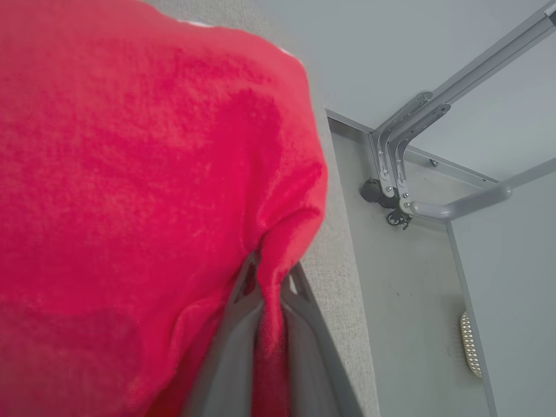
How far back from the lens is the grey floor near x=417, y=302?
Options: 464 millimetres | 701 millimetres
701 millimetres
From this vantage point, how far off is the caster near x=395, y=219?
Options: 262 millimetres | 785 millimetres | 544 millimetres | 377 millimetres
785 millimetres
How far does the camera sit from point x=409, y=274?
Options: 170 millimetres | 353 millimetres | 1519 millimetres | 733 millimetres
733 millimetres
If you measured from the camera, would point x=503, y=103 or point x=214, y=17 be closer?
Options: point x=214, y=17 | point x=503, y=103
point x=214, y=17
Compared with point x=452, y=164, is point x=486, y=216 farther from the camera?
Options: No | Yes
No
